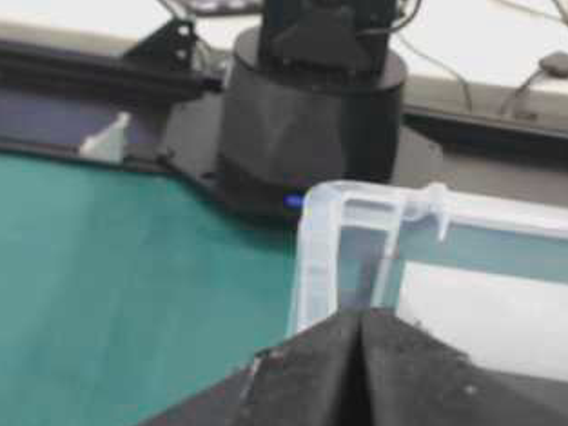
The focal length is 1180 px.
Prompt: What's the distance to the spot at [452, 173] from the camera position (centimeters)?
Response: 94.4 centimeters from the camera.

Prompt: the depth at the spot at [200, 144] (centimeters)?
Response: Roughly 89.3 centimeters from the viewpoint.

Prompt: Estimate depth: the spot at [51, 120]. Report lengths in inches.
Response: Roughly 36.2 inches from the viewpoint.

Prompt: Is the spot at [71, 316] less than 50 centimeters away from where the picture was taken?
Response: no

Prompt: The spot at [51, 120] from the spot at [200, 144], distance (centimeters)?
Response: About 11.9 centimeters apart.

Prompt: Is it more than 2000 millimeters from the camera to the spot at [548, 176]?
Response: no

